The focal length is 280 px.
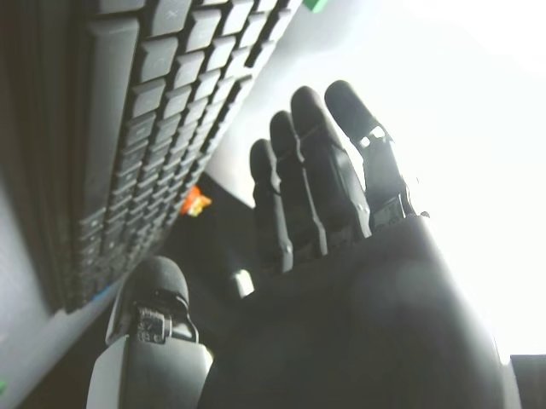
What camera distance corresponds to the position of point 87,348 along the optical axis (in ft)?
2.262

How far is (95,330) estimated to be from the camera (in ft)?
2.328
